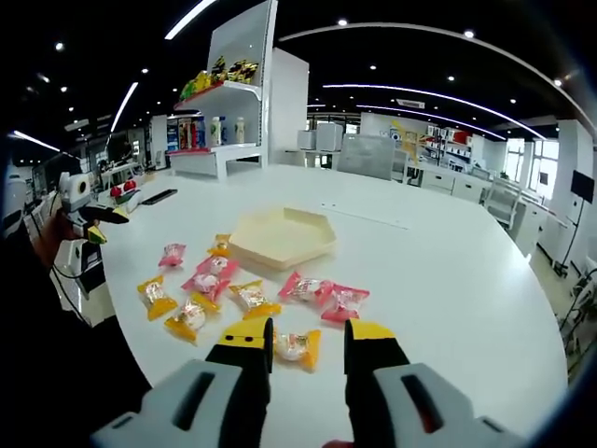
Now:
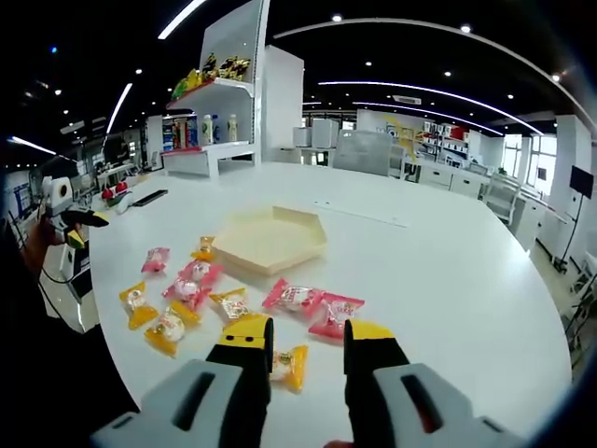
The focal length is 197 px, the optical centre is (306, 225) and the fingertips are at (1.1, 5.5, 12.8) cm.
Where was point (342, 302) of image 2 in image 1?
[350, 293]
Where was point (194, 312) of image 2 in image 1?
[214, 302]
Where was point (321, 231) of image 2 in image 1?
[330, 230]
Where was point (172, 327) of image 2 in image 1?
[193, 315]
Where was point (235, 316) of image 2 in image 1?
[254, 305]
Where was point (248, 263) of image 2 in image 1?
[264, 258]
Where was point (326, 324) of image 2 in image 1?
[336, 311]
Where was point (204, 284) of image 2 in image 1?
[223, 277]
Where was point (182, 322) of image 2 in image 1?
[203, 311]
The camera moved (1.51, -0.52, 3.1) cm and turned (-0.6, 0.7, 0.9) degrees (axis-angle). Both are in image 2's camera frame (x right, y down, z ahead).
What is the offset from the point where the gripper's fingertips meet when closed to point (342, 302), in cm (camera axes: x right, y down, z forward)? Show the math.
Match in image 1: (350, 293)
Lens distortion: too large to triangulate
Depth by eye ≈ 21.7 cm
Right of the camera ≈ 4.3 cm
Down from the camera ≈ 9.2 cm
From the fingertips = (right, down, depth) − fingertips = (4.3, 9.2, 21.7) − (1.1, 5.5, 12.8) = (3.2, 3.7, 8.9) cm
Would closing now pinch that exact spot? no
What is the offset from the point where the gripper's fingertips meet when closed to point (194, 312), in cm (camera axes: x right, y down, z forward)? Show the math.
Match in image 1: (214, 302)
Lens distortion: too large to triangulate
Depth by eye ≈ 20.2 cm
Right of the camera ≈ -14.2 cm
Down from the camera ≈ 11.1 cm
From the fingertips = (right, down, depth) − fingertips = (-14.2, 11.1, 20.2) − (1.1, 5.5, 12.8) = (-15.3, 5.6, 7.4) cm
Would closing now pinch that exact spot? no
